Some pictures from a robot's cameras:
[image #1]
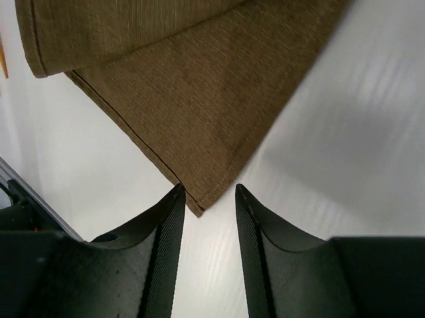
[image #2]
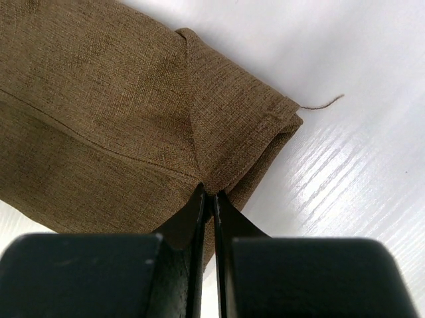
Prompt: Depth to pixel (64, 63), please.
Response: Around 153 millimeters.

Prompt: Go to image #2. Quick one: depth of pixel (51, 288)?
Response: 30 millimeters or so.

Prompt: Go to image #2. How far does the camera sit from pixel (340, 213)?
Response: Estimated at 151 millimeters.

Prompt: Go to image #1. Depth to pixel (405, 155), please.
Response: Its depth is about 121 millimeters.

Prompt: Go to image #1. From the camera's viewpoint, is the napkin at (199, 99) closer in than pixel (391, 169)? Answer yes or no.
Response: no

